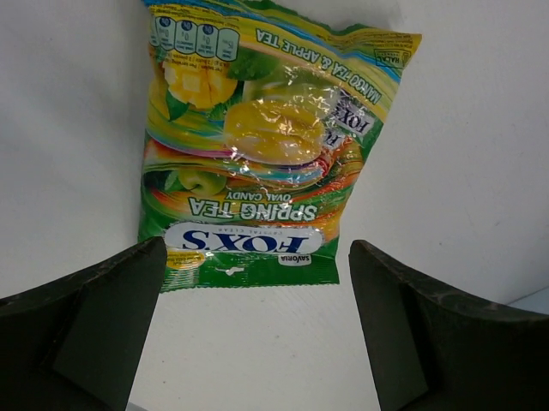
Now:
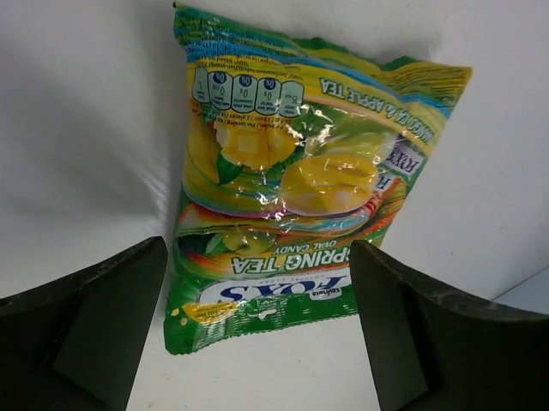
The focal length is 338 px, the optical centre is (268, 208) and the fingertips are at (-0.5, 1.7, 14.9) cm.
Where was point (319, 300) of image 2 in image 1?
[289, 265]
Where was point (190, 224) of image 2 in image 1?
[151, 161]
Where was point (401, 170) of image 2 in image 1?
[351, 129]
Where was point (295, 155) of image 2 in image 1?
[235, 97]
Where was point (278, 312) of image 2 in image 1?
[245, 270]
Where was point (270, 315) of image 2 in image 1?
[238, 272]
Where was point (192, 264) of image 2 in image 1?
[154, 200]
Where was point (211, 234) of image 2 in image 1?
[168, 170]
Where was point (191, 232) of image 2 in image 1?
[152, 168]
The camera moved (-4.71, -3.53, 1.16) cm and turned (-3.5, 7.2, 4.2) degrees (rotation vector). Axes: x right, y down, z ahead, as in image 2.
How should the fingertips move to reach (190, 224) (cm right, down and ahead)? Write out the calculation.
Same point in image 1: (151, 161)
Lens distortion: small
With the camera's turn undone = (151, 161) rotated by (3.5, -7.2, -4.2) degrees = (95, 147)
Disparity in x = 95 - 190 = -95 px
Pixels from centre = 95 - 268 = -173 px
Depth = (focal length * move right - pixels from centre * move ahead) / disparity = (338 * (-4.71) - (-173) * 1.16) / (-95) = (-1591.98 - (-200.68)) / (-95) = -1391.3 / (-95) = 14.6 cm
Right of the camera = (x - centre x) * depth / focal length = (190 - 268) * 14.6 / 338 = -3.4 cm
Down from the camera = (y - centre y) * depth / focal length = (224 - 208) * 14.6 / 338 = 0.7 cm
From the fingertips = (right, down, depth) - fingertips = (-3.4, 0.7, 14.6) - (-0.5, 1.7, 14.9) = (-2.9, -1.0, -0.3) cm
Would the fingertips close on that exact spot? maybe
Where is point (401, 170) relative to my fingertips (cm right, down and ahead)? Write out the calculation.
Same point in image 1: (351, 129)
Lens distortion: small
With the camera's turn undone = (351, 129) rotated by (3.5, -7.2, -4.2) degrees = (301, 105)
Disparity in x = 301 - 401 = -100 px
Pixels from centre = 301 - 268 = 33 px
Depth = (focal length * move right - pixels from centre * move ahead) / disparity = (338 * (-4.71) - 33 * 1.16) / (-100) = (-1591.98 - 38.28) / (-100) = -1630.26 / (-100) = 16.3 cm
Right of the camera = (x - centre x) * depth / focal length = (401 - 268) * 16.3 / 338 = 6.4 cm
Down from the camera = (y - centre y) * depth / focal length = (170 - 208) * 16.3 / 338 = -1.8 cm
From the fingertips = (right, down, depth) - fingertips = (6.4, -1.8, 16.3) - (-0.5, 1.7, 14.9) = (6.9, -3.5, 1.4) cm
Would the fingertips close on that exact spot? no
